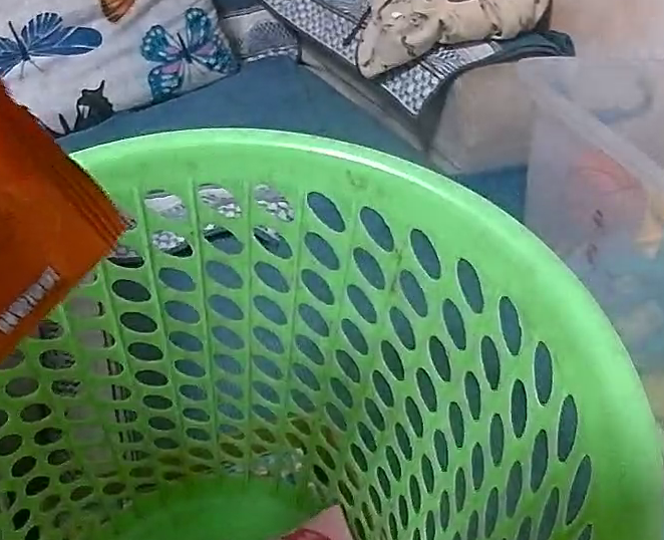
Kindly provide the distance between the surface at column 482, row 402 and the surface at column 174, row 214. Measure in mm.
151 mm
Kindly provide the distance between the surface at column 506, row 498 and the surface at column 376, row 280. Measure in mm.
105 mm
Kindly provide the distance between the surface at column 187, row 68 and the surface at column 136, row 227. Measure in mm.
934 mm
